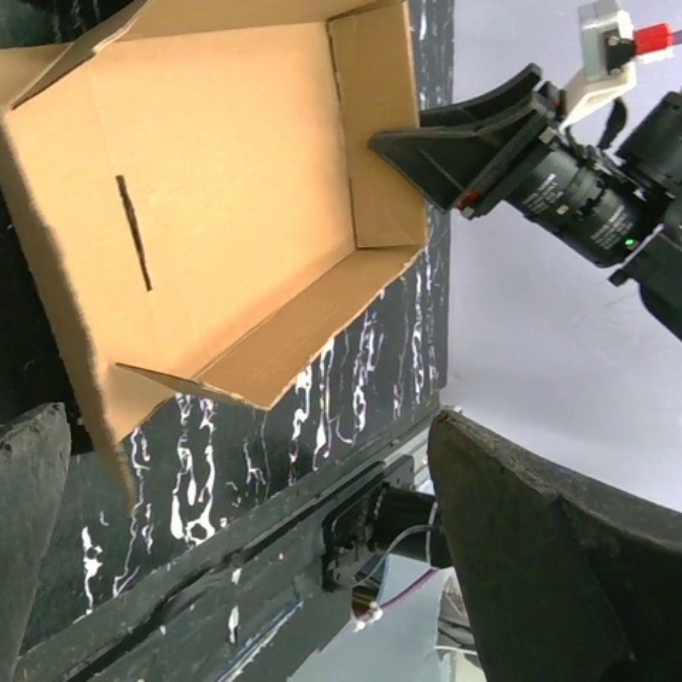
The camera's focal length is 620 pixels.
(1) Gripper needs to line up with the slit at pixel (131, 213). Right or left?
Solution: left
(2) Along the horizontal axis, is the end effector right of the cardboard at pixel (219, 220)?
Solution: yes
